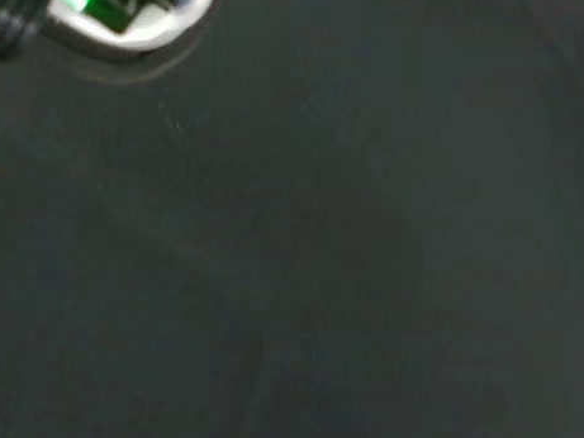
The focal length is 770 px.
Q: Could you check which is nearer to the camera, the spot at pixel (x=212, y=186) or the spot at pixel (x=449, y=208)?
A: the spot at pixel (x=212, y=186)
Q: Could you estimate how far the spot at pixel (x=71, y=251) is from the camera? In cm, please. No need to be exact.
A: 33 centimetres
Q: From this vantage point, how far off is the spot at pixel (x=129, y=113)? In cm, please. No need to be exact.
A: 37 centimetres
Q: I need to know: is the spot at pixel (x=497, y=127) nearer the camera than the spot at pixel (x=109, y=339) is? Reply YES or NO.
A: NO
Q: What's the distance to the spot at pixel (x=324, y=20) from the camera position? In cm, please. No need to be exact.
A: 49 centimetres
Q: Find the distance between the spot at pixel (x=129, y=113) and the spot at pixel (x=497, y=127). In cm, please. No need to be exact.
A: 37 centimetres
